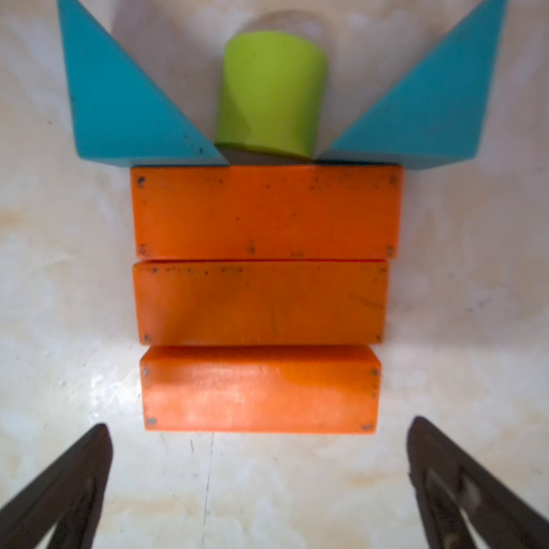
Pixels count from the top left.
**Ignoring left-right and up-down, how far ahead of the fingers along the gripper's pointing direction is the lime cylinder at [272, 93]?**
Around 1.7in forward.

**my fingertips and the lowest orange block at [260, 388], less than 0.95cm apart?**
no

